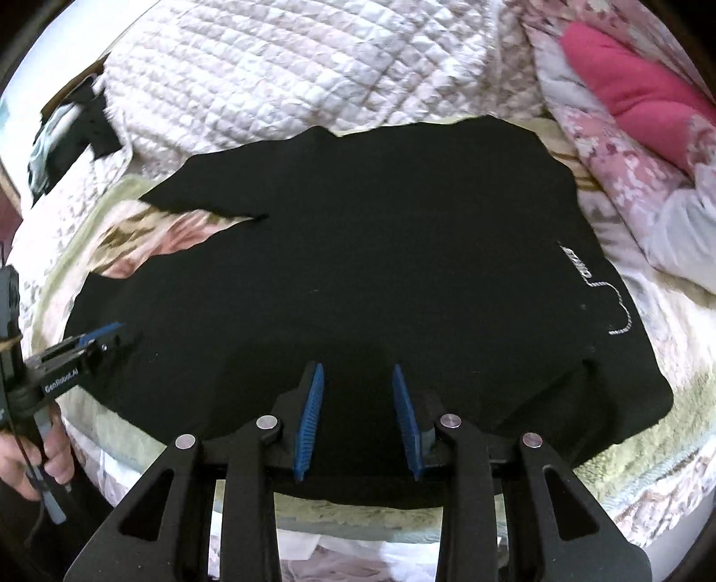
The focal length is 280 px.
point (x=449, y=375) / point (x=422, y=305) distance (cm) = 4.4
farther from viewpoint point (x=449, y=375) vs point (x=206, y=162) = point (x=206, y=162)
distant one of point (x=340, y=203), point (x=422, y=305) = point (x=340, y=203)
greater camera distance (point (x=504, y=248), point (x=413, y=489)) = point (x=504, y=248)
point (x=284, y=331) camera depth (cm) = 16.7
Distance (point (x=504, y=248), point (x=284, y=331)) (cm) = 15.0
